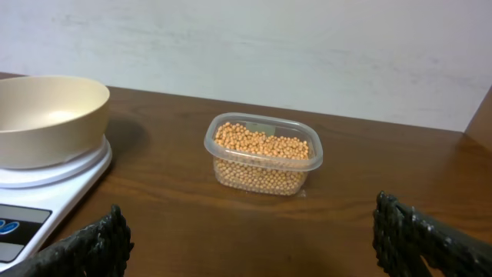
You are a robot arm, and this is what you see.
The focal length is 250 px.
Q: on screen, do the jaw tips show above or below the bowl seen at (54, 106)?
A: In the picture, the jaw tips are below the bowl seen at (54, 106).
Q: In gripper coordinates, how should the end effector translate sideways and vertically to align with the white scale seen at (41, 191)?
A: It's 9.1 inches to the left and 4.0 inches down.
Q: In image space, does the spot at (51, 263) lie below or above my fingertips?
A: In the 2D image, the spot at (51, 263) is below the fingertips.
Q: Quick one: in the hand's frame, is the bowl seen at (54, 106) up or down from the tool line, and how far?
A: The up/down offset of the bowl seen at (54, 106) from the tool axis, in the gripper frame, is 1.6 inches down.
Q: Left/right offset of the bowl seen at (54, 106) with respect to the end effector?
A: 11.2 inches to the left, approximately.
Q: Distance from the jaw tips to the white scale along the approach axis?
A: About 6.2 inches, forward only.
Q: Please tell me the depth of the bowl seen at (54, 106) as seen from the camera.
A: Somewhere near 14.6 inches.
